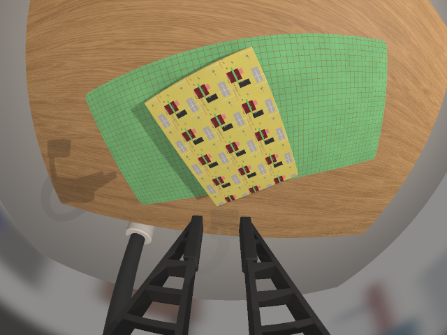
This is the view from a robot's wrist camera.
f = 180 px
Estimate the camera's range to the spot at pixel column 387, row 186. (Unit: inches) About 18.2 in from the camera.
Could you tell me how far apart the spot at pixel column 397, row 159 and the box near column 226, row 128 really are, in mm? They're about 555 mm apart.
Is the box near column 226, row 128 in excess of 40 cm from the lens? no
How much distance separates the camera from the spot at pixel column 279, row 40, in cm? 25.1 cm from the camera.
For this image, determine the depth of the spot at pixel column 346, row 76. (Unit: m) It's about 0.278 m away.
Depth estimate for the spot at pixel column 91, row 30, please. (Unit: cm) Looks like 21.3 cm.
